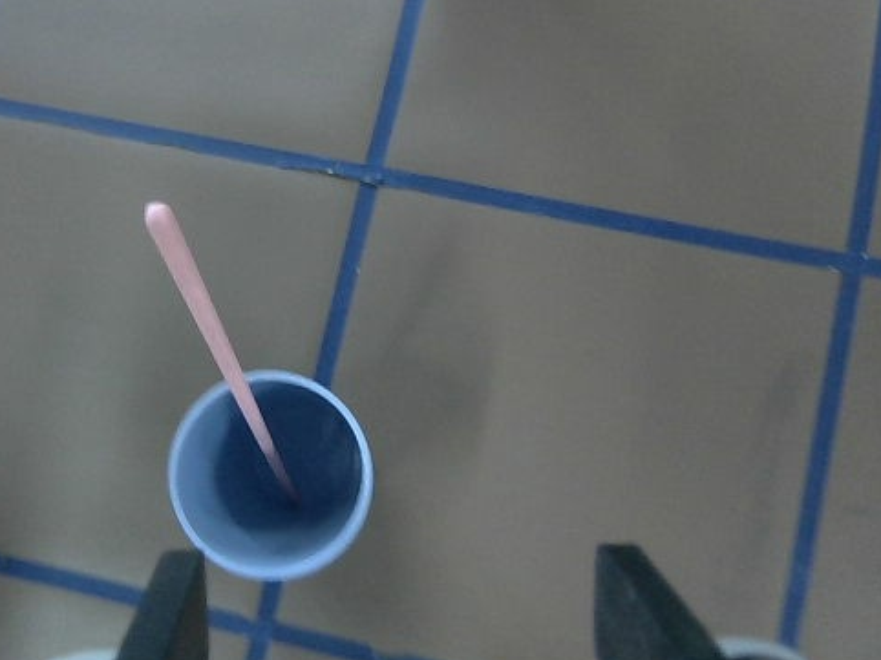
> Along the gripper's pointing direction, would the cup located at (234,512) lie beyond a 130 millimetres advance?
yes
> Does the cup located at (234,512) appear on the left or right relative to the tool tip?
left
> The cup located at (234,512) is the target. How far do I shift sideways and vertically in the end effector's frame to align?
58 millimetres left and 74 millimetres down
